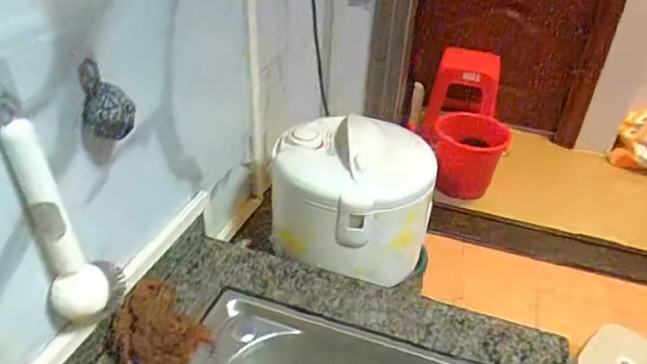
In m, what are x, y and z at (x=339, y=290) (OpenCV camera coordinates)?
(0.024, 0.164, 0.775)

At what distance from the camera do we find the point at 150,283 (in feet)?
2.34

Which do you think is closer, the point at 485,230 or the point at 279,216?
the point at 279,216

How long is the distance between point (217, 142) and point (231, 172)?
3.15 inches

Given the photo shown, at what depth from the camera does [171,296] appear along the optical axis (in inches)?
28.56

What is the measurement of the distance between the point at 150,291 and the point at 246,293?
14.1cm

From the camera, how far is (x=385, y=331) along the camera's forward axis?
2.349 ft

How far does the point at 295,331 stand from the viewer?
0.74 meters

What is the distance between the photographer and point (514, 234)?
8.279ft

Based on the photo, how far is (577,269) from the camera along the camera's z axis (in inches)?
101.58

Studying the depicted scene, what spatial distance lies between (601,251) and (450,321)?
208.9cm

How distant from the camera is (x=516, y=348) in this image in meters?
0.70

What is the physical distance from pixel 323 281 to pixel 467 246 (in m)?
1.96

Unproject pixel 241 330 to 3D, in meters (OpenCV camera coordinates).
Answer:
(-0.119, 0.216, 0.746)

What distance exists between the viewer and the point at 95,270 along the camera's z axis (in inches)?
22.41

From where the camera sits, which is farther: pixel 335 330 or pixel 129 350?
pixel 335 330

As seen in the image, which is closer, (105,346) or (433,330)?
(105,346)

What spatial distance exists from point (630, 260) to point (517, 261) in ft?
1.70

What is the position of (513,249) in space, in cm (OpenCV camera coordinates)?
(97.0, 34.5, 258.9)

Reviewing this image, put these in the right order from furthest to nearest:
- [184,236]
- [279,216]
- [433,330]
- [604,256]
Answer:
[604,256]
[279,216]
[184,236]
[433,330]

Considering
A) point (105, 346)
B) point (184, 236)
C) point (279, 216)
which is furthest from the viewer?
point (279, 216)

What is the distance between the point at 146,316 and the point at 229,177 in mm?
406

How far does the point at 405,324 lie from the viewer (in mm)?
726
